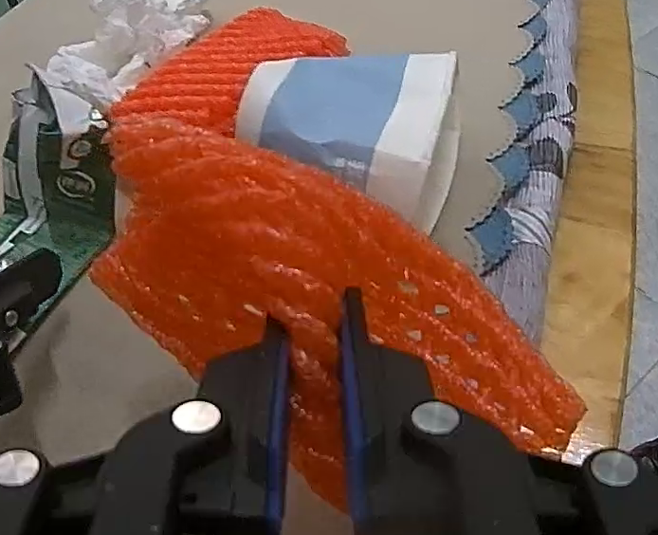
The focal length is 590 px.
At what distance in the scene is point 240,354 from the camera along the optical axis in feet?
0.330

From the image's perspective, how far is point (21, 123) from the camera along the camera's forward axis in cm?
22.5

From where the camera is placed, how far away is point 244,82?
23.5 centimetres

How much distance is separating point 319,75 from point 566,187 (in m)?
0.112

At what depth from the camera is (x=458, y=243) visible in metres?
0.203

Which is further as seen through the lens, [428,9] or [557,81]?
[428,9]

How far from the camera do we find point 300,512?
0.154 m

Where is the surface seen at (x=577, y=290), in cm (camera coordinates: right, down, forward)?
(8.8, 1.1, 19.5)

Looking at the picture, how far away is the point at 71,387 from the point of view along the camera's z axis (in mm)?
193

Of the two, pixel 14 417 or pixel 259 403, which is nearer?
pixel 259 403

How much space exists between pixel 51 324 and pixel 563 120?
0.229 meters

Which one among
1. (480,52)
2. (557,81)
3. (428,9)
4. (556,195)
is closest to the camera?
(556,195)

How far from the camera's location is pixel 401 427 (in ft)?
0.269

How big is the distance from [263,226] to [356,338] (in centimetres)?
3.0

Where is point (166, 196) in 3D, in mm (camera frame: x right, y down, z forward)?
(-34, -14, 119)

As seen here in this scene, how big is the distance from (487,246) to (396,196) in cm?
3.9

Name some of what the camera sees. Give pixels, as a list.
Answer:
- orange foam net (313, 264)

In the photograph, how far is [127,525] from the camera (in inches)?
2.39
